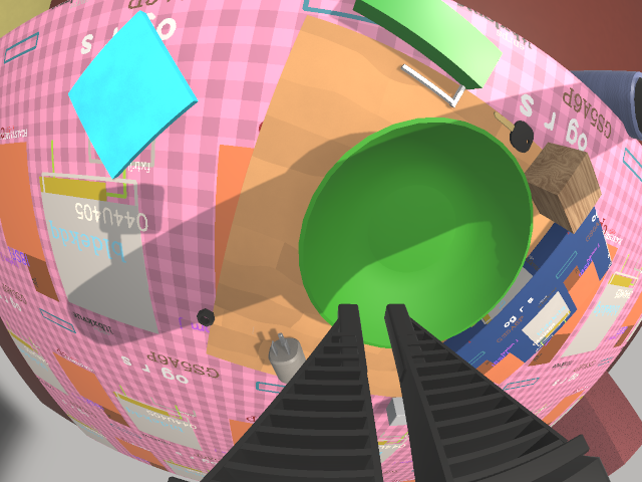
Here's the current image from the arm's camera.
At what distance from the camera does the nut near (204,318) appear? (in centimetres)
approx. 25.2 centimetres
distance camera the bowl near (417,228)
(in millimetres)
approx. 210 millimetres
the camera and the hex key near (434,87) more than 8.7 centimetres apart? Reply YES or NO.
YES
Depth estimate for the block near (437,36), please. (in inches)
approx. 5.2 inches
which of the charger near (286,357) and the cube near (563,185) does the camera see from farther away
the charger
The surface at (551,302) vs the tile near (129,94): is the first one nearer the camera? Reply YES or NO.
NO
